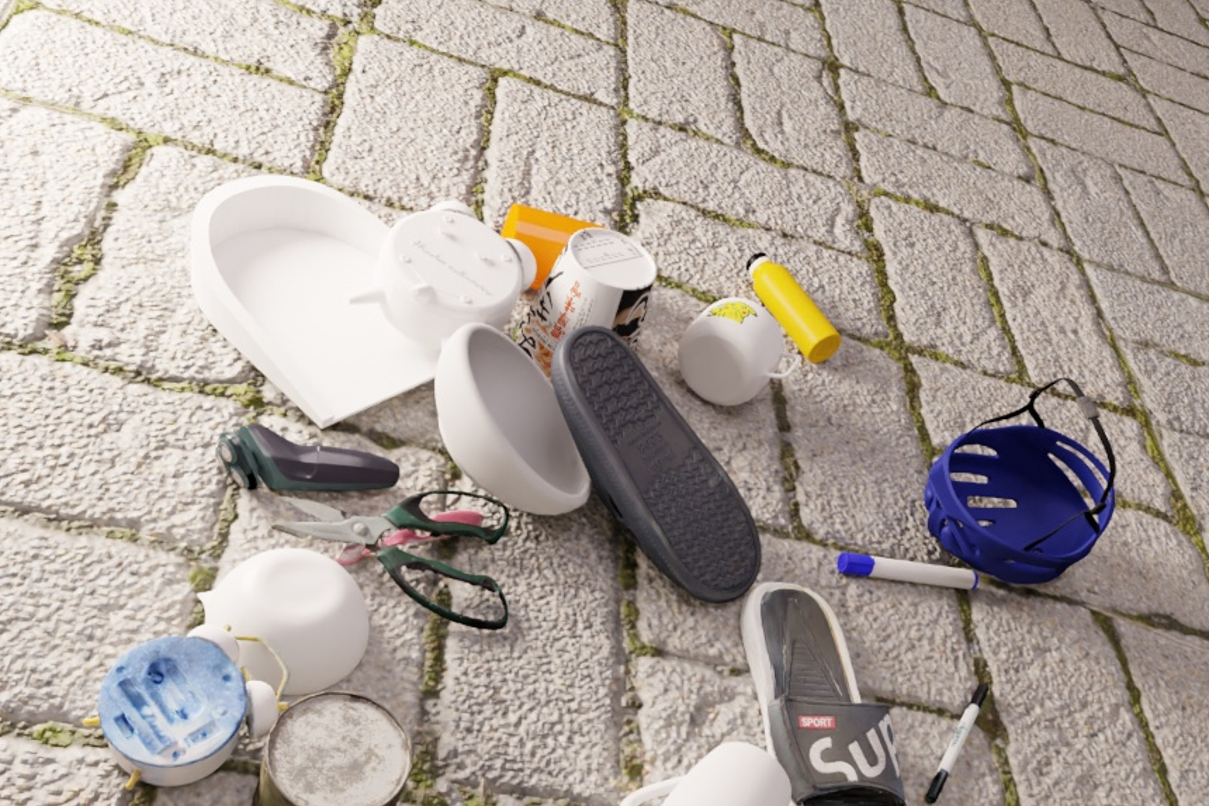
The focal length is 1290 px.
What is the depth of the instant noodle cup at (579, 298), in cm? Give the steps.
Edges: (623, 234), (549, 374)
Physical span ≈ 14.9 cm
Apparent span = √((623 − 549)² + (374 − 234)²) = 158 px
Depth = focal length × physical span ÷ apparent span = 1290 × 14.9 ÷ 158 = 121.7 cm
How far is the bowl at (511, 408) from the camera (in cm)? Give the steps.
Edges: (463, 325), (542, 515)
Physical span ≈ 17.2 cm
Apparent span = √((542 − 463)² + (515 − 325)²) = 206 px
Depth = focal length × physical span ÷ apparent span = 1290 × 17.2 ÷ 206 = 107.7 cm
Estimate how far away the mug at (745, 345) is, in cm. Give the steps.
Edges: (686, 383), (776, 320)
Physical span ≈ 10.8 cm
Apparent span = √((776 − 686)² + (383 − 320)²) = 110 px
Depth = focal length × physical span ÷ apparent span = 1290 × 10.8 ÷ 110 = 126.7 cm
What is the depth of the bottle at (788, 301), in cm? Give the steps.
Edges: (751, 256), (831, 356)
Physical span ≈ 14.0 cm
Apparent span = √((831 − 751)² + (356 − 256)²) = 128 px
Depth = focal length × physical span ÷ apparent span = 1290 × 14.0 ÷ 128 = 141.1 cm
